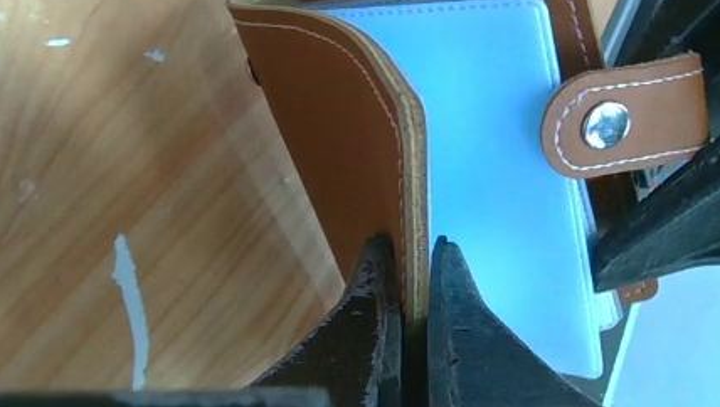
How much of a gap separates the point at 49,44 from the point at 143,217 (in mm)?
39

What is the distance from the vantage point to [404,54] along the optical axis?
12.9cm

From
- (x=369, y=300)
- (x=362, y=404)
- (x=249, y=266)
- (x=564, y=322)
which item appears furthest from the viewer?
(x=249, y=266)

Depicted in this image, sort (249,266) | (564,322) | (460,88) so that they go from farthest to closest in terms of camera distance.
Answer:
(249,266) → (564,322) → (460,88)

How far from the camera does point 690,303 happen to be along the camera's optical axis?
0.486 metres

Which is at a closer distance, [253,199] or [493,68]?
[493,68]

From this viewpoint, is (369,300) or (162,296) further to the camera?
(162,296)

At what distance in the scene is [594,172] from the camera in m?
0.133

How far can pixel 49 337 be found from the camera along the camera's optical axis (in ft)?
0.464

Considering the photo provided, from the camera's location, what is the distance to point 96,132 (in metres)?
0.147

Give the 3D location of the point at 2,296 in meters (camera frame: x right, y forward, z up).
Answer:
(-0.063, 0.135, -0.016)

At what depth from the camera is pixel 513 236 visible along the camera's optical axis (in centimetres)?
14.3

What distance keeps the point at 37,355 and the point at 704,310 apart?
490 millimetres

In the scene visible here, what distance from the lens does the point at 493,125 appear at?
0.435 ft

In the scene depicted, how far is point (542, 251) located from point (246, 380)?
8.0 centimetres

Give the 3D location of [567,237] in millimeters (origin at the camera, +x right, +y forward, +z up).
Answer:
(41, 142, -7)

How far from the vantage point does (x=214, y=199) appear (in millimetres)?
170

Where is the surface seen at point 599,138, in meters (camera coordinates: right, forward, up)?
(0.045, 0.131, 0.012)

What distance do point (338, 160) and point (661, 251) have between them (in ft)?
0.230

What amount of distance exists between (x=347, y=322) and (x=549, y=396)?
32mm

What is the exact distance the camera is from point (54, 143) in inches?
5.54

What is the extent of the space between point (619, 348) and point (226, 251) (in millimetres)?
267

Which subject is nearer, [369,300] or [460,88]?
[369,300]
